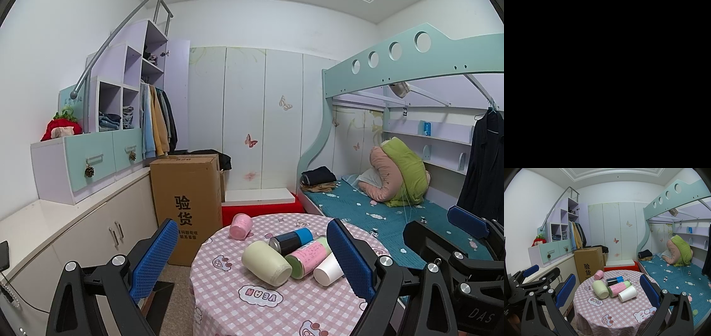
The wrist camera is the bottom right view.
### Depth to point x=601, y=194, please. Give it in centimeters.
Approximately 167.3 cm

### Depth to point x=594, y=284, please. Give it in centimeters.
Approximately 44.4 cm

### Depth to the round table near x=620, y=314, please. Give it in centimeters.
Approximately 28.0 cm

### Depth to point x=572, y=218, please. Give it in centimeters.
Approximately 176.5 cm

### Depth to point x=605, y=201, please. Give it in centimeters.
Approximately 171.0 cm

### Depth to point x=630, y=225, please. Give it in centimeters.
Approximately 176.5 cm

